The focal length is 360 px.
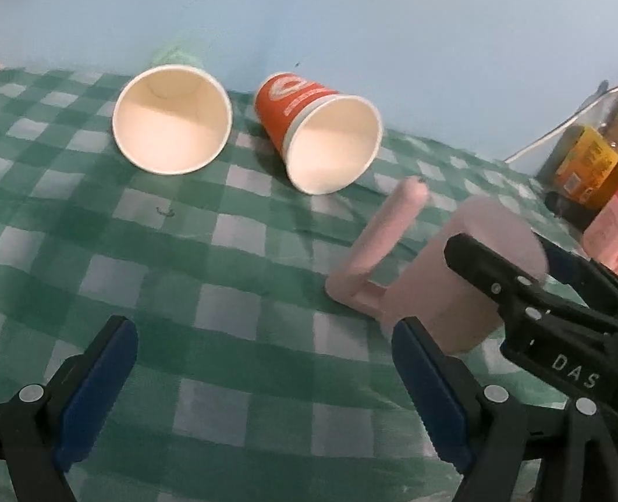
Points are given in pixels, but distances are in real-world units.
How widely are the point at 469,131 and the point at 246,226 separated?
1.293 feet

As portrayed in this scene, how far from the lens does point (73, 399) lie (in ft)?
0.207

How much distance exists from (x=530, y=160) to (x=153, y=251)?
60.0cm

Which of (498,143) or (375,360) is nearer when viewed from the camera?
(375,360)

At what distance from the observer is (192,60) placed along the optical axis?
0.787 feet

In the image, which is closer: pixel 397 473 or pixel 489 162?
pixel 397 473

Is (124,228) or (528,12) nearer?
(124,228)

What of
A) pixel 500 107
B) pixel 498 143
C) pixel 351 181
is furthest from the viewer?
pixel 498 143

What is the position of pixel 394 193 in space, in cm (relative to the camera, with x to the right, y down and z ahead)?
(4.4, -2.9, 18.0)

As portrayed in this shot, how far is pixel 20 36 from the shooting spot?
26.3 cm

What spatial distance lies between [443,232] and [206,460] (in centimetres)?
16.8

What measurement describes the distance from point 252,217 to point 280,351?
0.341 ft

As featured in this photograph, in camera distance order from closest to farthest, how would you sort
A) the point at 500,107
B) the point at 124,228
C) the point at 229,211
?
1. the point at 124,228
2. the point at 229,211
3. the point at 500,107

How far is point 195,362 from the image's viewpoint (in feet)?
0.574

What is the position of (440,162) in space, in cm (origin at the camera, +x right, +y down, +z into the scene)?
(17.5, -11.1, 43.7)

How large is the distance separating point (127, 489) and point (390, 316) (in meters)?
0.177

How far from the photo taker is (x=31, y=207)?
0.189 m

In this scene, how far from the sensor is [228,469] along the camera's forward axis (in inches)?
5.72

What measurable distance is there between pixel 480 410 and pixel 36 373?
0.615 ft

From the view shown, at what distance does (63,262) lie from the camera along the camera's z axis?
177 mm

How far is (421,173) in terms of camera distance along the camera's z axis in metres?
0.395

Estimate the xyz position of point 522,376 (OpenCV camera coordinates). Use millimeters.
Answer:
(177, 104, 243)

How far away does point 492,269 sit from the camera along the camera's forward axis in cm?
14.9
